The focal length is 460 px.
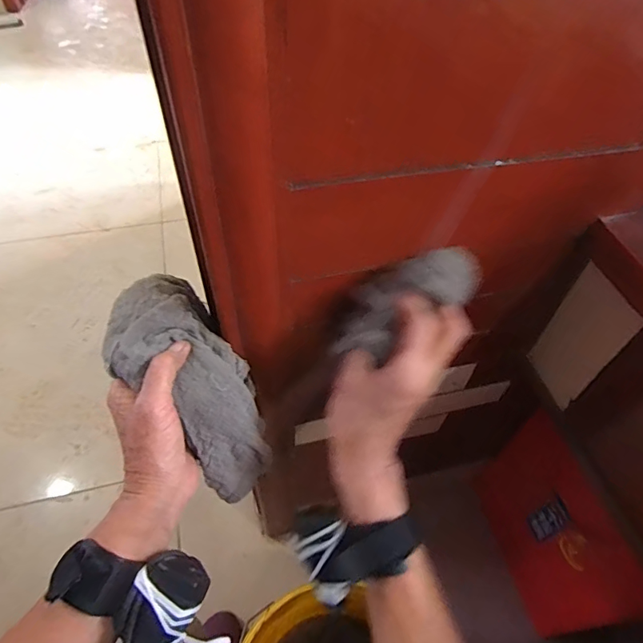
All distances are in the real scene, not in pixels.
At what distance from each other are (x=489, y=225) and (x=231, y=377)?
0.231 meters

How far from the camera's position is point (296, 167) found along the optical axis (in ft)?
0.868

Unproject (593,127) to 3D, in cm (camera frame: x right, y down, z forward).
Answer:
(18.0, -12.8, 30.1)

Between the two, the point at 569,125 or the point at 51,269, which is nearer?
the point at 569,125

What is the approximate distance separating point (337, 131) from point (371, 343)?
15.5 cm

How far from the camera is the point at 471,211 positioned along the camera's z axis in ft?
1.097

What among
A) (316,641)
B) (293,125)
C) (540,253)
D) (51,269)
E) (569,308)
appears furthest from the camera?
(51,269)

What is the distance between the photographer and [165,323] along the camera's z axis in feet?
1.126

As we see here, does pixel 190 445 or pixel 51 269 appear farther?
pixel 51 269

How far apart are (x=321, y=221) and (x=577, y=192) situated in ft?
0.667

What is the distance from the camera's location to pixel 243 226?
0.283 metres

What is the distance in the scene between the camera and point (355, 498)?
1.080 feet

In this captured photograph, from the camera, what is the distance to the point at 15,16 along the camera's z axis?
1.913 m

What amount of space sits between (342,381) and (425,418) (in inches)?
11.72

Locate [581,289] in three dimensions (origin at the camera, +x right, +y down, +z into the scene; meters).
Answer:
(0.249, -0.031, 0.437)

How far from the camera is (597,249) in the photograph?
37.5 centimetres

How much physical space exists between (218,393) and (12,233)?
48.66 inches

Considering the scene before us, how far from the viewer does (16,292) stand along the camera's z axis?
3.652ft

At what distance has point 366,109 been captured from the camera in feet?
0.831

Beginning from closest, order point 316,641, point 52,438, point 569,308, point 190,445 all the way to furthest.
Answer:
point 190,445 → point 569,308 → point 316,641 → point 52,438

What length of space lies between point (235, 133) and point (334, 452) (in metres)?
0.227

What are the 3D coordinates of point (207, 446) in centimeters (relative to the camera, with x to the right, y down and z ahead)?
(-8.7, 9.6, 34.9)

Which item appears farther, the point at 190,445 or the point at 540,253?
the point at 540,253
